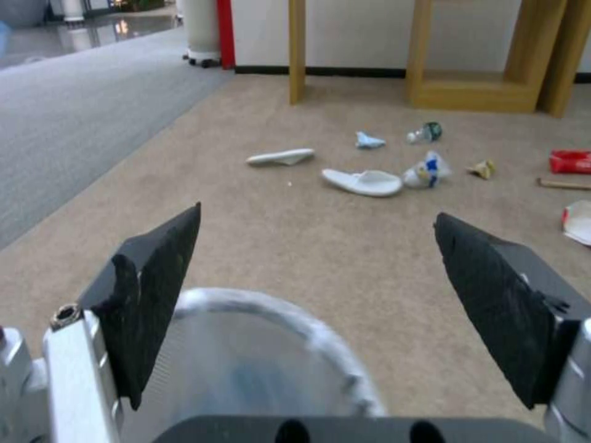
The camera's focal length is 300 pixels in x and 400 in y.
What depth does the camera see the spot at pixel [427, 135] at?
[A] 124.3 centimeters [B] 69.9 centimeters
[A]
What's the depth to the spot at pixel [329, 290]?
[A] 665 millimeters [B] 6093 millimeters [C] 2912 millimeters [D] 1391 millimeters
[A]
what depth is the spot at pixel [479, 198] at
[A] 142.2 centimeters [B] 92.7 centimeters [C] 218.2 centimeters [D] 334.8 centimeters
[B]
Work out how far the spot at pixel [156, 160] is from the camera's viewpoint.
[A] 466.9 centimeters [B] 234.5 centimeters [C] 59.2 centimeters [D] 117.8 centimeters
[D]
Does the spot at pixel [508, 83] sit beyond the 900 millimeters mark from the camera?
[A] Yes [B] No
[A]
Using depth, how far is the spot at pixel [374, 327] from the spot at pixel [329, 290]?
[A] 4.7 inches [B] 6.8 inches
[A]
